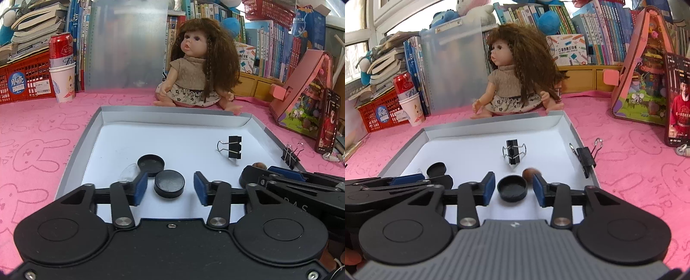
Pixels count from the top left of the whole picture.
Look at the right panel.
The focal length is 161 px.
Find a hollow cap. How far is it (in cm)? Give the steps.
Position in the image: (512, 190)
Endpoints: (498, 192), (527, 184)
Size in pixels = √((527 − 498)² + (192 − 184)²) = 30 px
Physical size ≈ 3.4 cm
Distance from the camera = focal length × physical size / size in pixels = 161 × 3.4 / 30 = 18.2 cm
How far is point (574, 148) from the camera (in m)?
0.205
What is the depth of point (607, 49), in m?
0.395
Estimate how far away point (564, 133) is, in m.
0.254
